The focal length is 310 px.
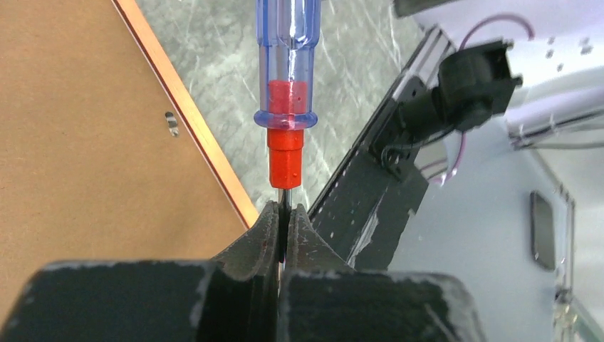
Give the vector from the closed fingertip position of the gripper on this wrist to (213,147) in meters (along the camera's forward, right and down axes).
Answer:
(0.125, -0.072, -0.040)

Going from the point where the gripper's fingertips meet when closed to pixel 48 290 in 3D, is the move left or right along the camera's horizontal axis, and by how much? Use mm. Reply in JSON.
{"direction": "left", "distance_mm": 21}

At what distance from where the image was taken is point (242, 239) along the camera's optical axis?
9.8cm

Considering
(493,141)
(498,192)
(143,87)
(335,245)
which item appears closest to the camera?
(143,87)

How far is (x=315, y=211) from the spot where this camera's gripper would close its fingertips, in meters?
0.193

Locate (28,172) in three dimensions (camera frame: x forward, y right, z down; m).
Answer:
(0.207, -0.185, 0.000)

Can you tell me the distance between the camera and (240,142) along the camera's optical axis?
1.023 feet

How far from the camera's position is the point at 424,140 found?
44.4 cm

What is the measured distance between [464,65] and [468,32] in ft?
1.070

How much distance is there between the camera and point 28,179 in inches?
8.09

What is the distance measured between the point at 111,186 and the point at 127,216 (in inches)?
1.00

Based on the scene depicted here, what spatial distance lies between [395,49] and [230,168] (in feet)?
1.255

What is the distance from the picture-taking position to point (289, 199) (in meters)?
0.126

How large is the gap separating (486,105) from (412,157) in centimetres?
11.9

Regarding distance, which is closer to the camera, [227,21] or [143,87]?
[143,87]

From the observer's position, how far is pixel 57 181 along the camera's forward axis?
214 mm

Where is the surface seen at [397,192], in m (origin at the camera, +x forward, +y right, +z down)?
(0.410, 0.128, 0.026)

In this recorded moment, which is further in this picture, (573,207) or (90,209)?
(573,207)

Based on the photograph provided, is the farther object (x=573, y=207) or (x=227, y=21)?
(x=573, y=207)

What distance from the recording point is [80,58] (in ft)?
0.795

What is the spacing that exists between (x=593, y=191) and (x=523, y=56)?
0.705 metres

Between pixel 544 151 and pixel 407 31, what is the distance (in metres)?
0.498

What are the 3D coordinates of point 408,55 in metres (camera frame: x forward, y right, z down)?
(0.532, 0.187, -0.205)

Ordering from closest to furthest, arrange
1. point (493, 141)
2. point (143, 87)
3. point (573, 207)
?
point (143, 87) → point (493, 141) → point (573, 207)

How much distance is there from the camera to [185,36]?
31.1 centimetres

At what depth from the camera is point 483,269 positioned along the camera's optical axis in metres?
0.472

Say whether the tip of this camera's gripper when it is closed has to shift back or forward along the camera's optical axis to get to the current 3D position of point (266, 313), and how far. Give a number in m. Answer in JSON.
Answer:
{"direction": "back", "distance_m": 0.091}
